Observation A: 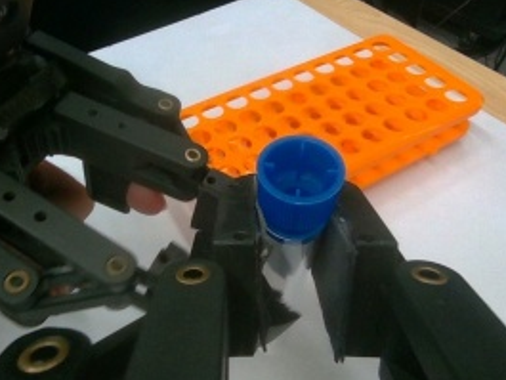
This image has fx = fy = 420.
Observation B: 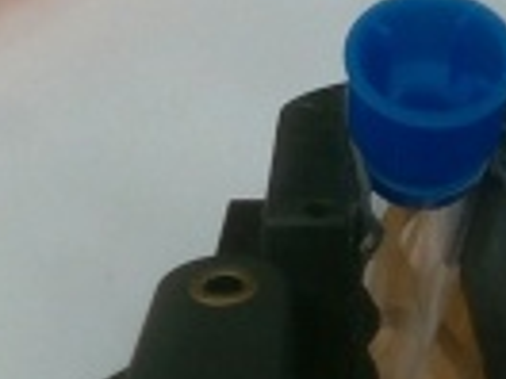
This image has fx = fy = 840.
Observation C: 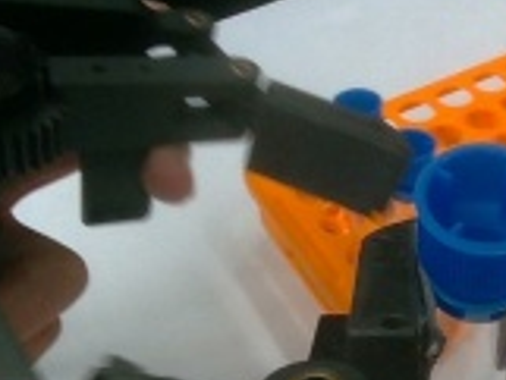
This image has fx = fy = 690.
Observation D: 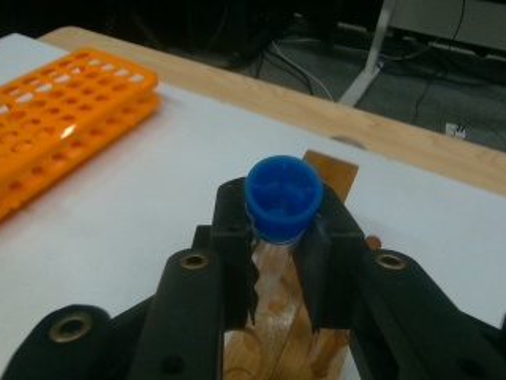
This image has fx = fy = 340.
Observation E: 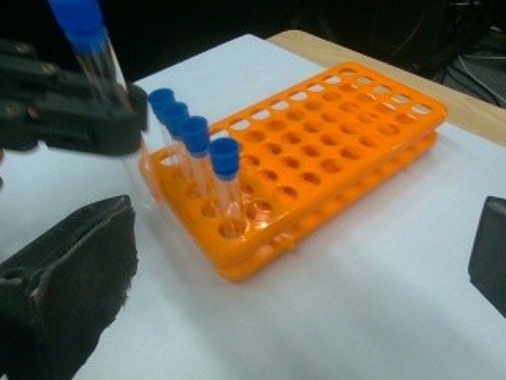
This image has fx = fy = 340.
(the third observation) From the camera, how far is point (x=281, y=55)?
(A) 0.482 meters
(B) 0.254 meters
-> A
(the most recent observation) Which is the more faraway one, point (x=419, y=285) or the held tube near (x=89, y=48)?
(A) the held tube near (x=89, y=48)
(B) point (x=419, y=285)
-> B
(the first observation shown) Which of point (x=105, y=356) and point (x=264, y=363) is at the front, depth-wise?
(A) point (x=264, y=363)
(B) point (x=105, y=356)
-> B
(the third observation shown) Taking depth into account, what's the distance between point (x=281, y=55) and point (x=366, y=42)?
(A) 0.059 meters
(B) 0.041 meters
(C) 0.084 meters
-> A
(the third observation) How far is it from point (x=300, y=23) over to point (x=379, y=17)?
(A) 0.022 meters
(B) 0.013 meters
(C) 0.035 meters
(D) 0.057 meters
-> D
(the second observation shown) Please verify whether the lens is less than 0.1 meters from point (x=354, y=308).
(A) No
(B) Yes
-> B
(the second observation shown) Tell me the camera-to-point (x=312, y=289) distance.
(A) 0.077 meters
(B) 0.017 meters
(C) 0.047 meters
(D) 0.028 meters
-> A
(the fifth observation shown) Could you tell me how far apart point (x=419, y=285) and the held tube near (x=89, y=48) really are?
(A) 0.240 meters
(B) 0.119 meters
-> A
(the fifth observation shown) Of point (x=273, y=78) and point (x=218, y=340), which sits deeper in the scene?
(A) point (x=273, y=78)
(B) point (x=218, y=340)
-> A
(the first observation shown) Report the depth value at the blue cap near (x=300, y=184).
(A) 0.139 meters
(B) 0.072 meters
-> B
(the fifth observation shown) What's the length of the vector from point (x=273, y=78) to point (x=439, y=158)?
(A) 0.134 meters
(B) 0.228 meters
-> B
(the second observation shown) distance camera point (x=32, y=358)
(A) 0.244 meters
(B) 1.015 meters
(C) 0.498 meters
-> A
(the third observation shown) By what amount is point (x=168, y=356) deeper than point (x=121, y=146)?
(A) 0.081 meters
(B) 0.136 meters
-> B
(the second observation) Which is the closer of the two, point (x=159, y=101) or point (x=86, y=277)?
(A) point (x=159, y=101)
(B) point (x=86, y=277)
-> B
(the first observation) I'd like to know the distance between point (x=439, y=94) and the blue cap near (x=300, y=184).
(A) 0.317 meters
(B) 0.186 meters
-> A
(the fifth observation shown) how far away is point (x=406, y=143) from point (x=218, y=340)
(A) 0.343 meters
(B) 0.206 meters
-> B
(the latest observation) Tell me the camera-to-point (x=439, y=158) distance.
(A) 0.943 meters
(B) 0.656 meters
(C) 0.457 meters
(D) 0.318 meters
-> D
